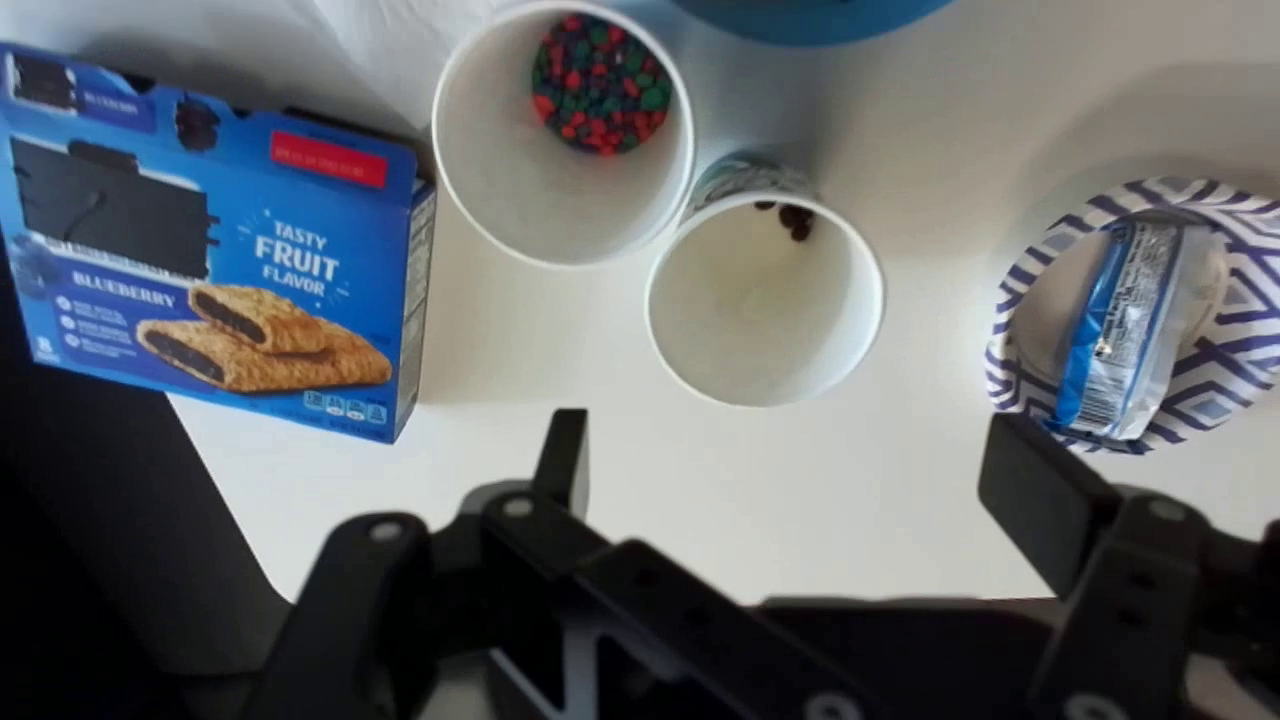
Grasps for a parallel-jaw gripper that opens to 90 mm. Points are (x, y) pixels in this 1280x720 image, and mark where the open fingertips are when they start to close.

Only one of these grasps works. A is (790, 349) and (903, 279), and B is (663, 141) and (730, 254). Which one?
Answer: B

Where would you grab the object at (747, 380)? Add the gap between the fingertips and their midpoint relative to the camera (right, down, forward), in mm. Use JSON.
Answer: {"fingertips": [[637, 174], [723, 252]], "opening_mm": 48, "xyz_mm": [15, -60, 296]}

